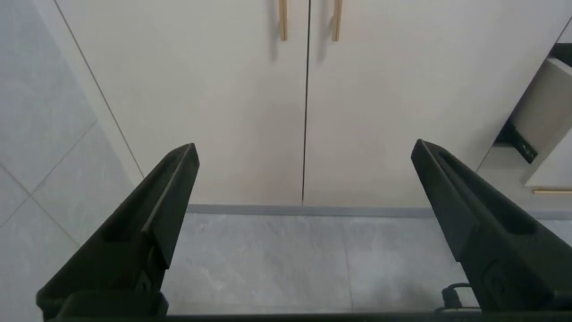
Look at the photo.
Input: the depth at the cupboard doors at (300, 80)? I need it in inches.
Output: 20.1
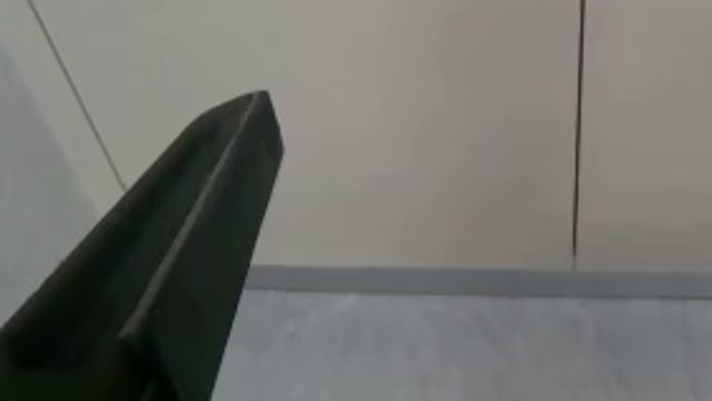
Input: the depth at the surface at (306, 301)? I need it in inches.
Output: 35.8
